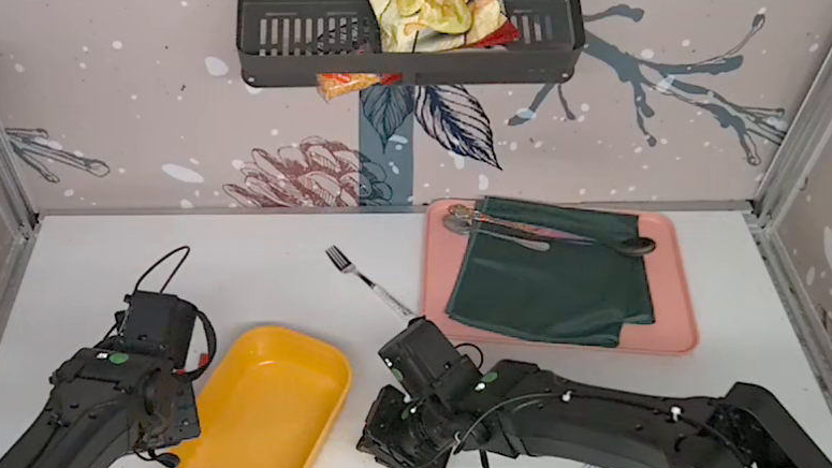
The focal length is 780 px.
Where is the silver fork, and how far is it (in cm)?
(336, 258), 116.6 cm
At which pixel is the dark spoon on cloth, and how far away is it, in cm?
(507, 229), 120.9 cm
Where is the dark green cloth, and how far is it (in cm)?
(581, 295), 112.4 cm
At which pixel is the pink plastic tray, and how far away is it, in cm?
(672, 279), 113.3 cm
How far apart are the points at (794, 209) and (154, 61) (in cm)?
100.8
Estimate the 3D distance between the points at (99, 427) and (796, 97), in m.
1.081
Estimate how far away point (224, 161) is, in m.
1.230
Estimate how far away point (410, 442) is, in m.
0.807
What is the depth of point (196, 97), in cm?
114.2
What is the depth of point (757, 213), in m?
1.256
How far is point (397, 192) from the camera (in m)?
1.255
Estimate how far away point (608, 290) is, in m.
1.127
